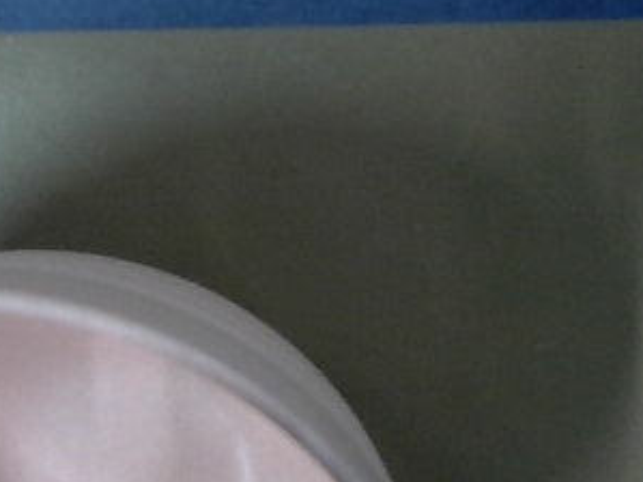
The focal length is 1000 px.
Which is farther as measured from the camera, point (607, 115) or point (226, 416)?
point (226, 416)

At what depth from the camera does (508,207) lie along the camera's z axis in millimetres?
167

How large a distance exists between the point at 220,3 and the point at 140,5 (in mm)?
13

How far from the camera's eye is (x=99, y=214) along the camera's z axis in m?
0.175

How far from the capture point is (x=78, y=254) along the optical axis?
175 mm

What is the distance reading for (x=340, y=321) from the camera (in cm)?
17.8

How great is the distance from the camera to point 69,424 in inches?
7.37

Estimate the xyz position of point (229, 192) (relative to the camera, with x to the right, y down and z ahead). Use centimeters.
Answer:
(-1.6, -0.8, 17.1)

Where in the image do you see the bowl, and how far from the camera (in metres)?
[1, 470], 0.191 metres

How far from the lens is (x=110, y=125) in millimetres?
170

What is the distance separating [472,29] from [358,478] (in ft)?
0.242

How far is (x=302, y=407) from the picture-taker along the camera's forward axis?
134 mm

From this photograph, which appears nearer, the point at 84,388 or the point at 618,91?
the point at 618,91

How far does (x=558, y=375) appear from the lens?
177 millimetres

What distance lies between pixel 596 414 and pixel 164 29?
3.98 inches

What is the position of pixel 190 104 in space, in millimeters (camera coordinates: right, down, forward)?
(-22, -23, 167)

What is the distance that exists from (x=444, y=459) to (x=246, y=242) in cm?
5.5

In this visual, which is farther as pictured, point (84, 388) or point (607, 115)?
point (84, 388)
